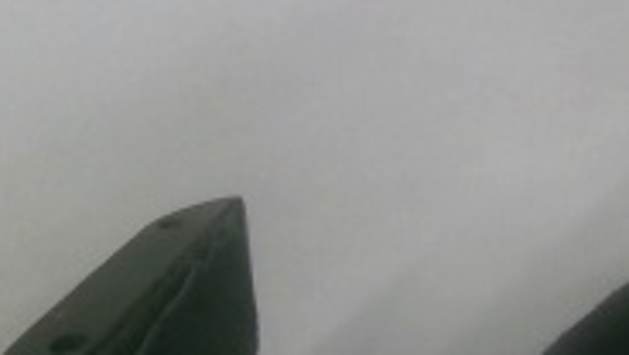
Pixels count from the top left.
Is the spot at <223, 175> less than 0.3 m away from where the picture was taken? yes
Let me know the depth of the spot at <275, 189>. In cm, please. approx. 14.4 cm
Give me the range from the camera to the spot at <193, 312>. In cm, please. approx. 8.0 cm
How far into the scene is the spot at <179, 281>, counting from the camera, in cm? approx. 7.9 cm
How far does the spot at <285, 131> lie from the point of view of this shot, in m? approx. 0.151 m
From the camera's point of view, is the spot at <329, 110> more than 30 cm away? no
